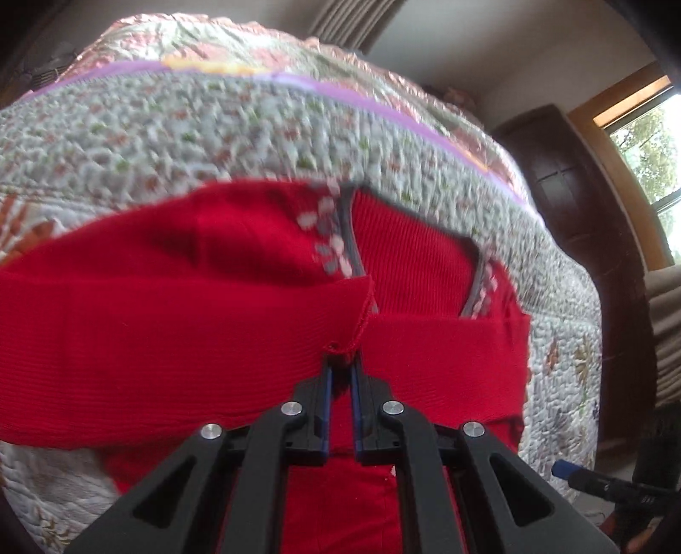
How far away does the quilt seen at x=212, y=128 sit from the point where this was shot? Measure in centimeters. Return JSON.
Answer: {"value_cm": 16.3}
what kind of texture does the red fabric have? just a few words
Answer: fine ribbed knit
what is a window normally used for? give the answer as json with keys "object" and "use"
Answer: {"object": "window", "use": "letting in light and fresh air"}
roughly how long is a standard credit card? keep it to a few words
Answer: about 8.6 cm
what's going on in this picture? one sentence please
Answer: a gripper is holding part of a red knit top that's laid out on a bed with a floral quilted cover, with a window off to the right.
